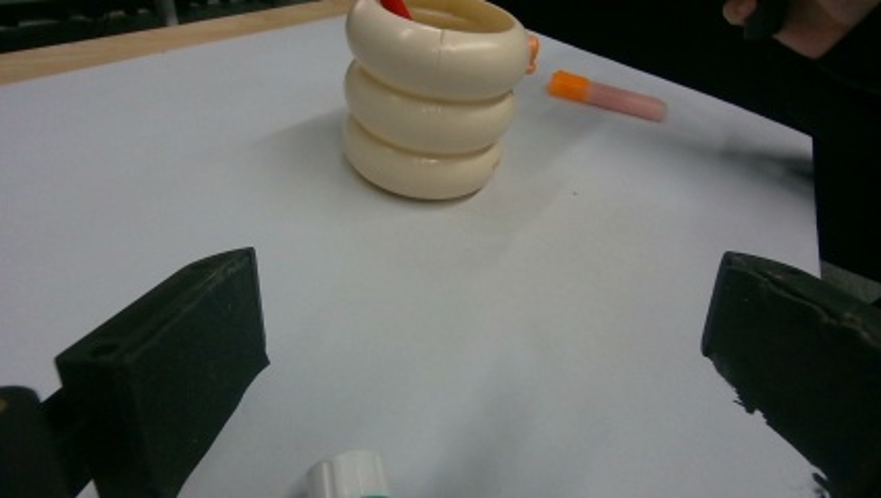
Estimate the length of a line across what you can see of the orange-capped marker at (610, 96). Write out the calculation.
Real size ≈ 11.5 cm
Opposite edges: (550, 81), (665, 110)
Size in pixels = √((665 - 550)² + (110 - 81)²) = 119 px
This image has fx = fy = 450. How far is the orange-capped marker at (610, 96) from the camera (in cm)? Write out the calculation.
Distance from the camera = focal length × real size / size in pixels = 450 × 11.5 / 119 = 43.5 cm
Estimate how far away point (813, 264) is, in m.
0.306
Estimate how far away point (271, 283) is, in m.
0.211
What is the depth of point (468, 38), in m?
0.216
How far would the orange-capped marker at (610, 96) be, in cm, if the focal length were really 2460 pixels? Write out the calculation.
Distance from the camera = focal length × real size / size in pixels = 2460 × 11.5 / 119 = 237.7 cm
